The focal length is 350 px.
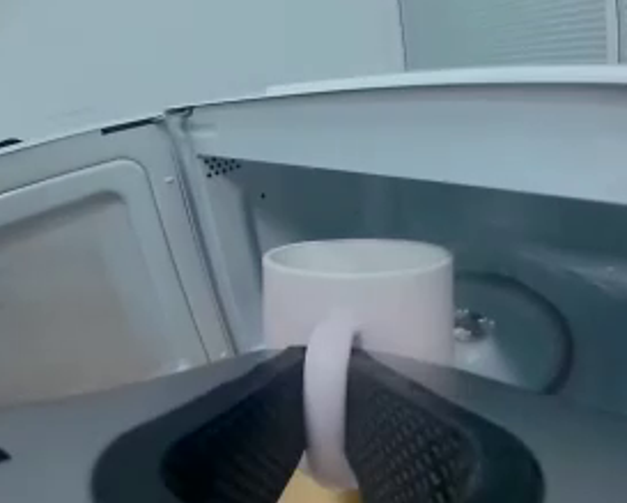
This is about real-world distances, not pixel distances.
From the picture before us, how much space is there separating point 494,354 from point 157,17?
6.173 feet

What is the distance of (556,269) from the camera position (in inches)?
12.69

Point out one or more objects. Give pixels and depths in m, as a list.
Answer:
- handle (322, 403): 0.112 m
- cup (361, 283): 0.120 m

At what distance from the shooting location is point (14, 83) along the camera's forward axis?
53.00 inches

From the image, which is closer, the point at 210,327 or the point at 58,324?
the point at 58,324

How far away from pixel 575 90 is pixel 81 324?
284mm

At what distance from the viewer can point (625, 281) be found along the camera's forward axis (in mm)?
274

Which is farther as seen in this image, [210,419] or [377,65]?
[377,65]

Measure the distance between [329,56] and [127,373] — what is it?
174.2 centimetres

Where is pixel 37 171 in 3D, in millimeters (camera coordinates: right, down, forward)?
(-156, -38, 165)

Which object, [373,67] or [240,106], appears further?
[373,67]

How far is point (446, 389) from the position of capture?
8.7cm

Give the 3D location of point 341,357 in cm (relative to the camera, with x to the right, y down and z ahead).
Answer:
(0.9, 3.4, 11.1)

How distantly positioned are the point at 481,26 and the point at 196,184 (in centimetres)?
118.7

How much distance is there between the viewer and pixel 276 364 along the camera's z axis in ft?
0.353

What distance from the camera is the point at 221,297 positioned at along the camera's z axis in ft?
0.891

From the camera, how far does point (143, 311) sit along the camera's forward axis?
0.801 ft

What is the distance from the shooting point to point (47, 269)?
19.3 centimetres
